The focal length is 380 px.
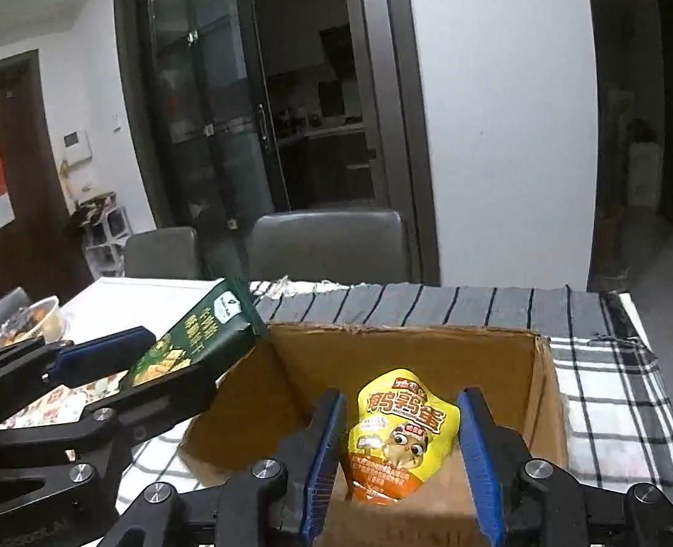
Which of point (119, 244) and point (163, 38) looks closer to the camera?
point (163, 38)

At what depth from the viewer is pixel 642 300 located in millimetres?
1442

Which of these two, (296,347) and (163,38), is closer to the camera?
(296,347)

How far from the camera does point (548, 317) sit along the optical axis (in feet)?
1.542

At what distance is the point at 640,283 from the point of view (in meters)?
1.559

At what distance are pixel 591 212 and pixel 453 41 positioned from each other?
0.757 metres

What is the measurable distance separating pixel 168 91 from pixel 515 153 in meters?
1.694

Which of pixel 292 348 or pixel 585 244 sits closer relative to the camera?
pixel 292 348

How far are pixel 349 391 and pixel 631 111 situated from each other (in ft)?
11.717

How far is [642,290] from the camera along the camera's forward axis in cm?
150.5

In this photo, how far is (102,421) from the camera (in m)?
0.090

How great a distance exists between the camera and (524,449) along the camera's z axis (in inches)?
3.03

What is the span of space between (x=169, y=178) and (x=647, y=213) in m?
3.534

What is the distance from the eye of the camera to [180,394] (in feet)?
0.397

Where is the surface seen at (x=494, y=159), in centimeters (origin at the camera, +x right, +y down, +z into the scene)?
(52.1, -39.6, 115.2)

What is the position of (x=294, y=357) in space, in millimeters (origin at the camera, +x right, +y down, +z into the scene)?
(-39, 74, 328)

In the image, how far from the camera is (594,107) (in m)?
0.914
